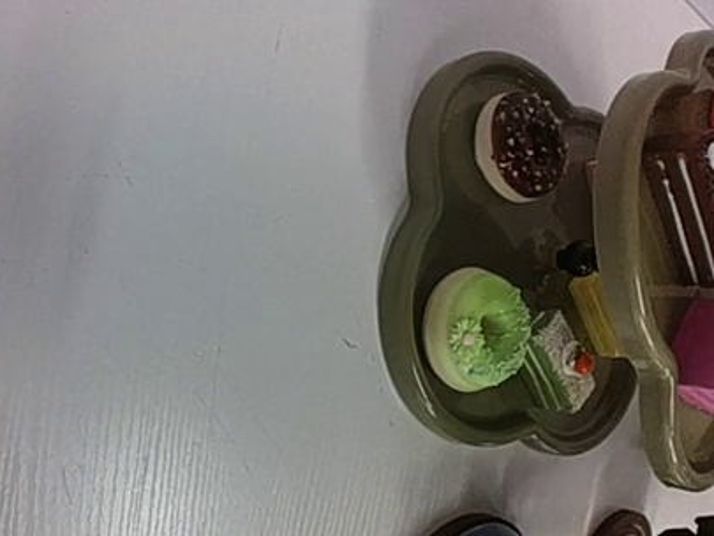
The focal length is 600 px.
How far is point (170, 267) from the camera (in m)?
0.27
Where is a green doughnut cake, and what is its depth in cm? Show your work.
Pixel: (476, 314)
Endpoints: (476, 268), (476, 390)
Apparent size = 390 - 268 = 122 px
Physical size ≈ 6.6 cm
Distance from the camera = focal length · physical size / apparent size = 600 · 6.6 / 122 = 32.5 cm
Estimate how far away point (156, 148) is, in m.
0.27
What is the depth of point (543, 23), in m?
0.39
